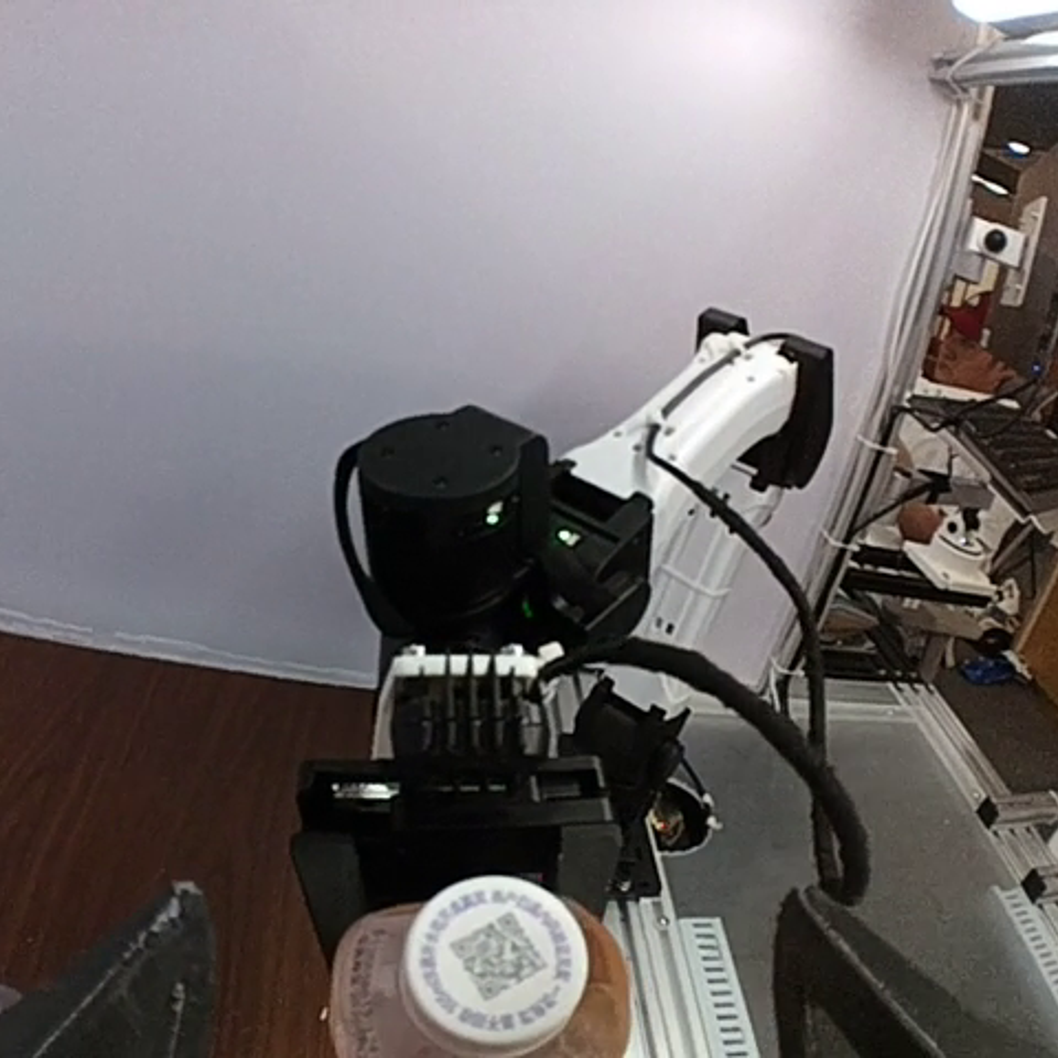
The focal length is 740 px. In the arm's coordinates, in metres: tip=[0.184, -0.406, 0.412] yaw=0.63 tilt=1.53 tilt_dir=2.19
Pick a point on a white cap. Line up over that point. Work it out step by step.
White cap: pixel (494, 948)
Going straight down, the gripper lands at: (481, 986)
Gap right in the picture ≈ 0.002 m
Gap up in the picture ≈ 0.006 m
Picture right, in the arm's axes = (cos(yaw), sin(yaw)) = (cos(0.63), sin(0.63)) = (0.808, 0.589)
Picture up, in the arm's axes = (-sin(yaw), cos(yaw)) = (-0.589, 0.808)
Move = gap right × picture right + gap up × picture up = 0.002 × (0.808, 0.589) + 0.006 × (-0.589, 0.808) = (-0.002, 0.006) m
New position = tip + move = (0.184, -0.406) + (-0.002, 0.006) = (0.182, -0.400) m
Length of the move = √((-0.002)² + 0.006²) = 0.006 m
Lined up before the move (within 0.02 m)? 0.006 < 0.02, so yes
